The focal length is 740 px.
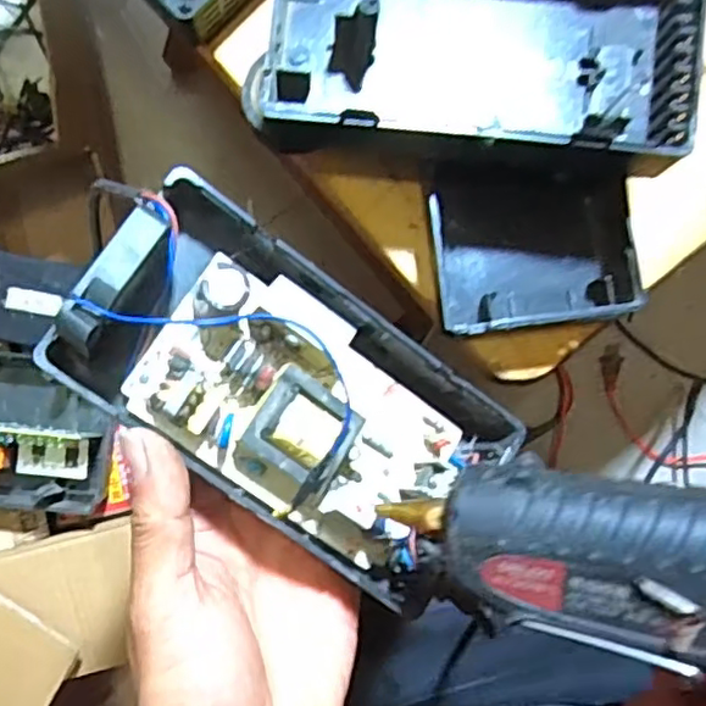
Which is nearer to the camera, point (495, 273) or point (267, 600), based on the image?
point (267, 600)

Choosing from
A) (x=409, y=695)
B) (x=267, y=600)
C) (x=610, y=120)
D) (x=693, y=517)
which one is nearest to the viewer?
(x=693, y=517)

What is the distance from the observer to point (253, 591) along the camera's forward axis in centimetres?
28.4

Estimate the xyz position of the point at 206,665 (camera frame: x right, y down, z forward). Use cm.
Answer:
(-4.9, 10.4, 23.5)

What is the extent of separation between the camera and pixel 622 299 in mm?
333

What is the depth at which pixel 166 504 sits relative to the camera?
9.49 inches

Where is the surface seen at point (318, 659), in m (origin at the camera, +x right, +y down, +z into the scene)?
(-0.013, 0.117, 0.273)

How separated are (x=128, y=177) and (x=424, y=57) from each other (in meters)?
0.679

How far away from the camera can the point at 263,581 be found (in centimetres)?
28.7

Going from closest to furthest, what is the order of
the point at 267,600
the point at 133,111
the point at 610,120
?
the point at 267,600 → the point at 610,120 → the point at 133,111

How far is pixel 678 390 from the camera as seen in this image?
89.3 cm

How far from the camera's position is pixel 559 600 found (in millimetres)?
211

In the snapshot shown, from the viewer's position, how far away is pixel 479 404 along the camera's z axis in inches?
11.77

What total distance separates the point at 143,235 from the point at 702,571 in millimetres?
189

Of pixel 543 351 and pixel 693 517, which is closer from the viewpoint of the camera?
pixel 693 517

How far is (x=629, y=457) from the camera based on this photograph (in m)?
0.894

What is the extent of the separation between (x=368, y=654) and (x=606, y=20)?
1.132ft

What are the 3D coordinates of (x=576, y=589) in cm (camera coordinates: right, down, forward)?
(6.2, 6.7, 20.9)

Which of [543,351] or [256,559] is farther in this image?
[543,351]

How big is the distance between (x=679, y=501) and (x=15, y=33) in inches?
38.47

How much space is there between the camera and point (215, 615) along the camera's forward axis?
0.803ft

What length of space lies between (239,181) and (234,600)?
2.413ft
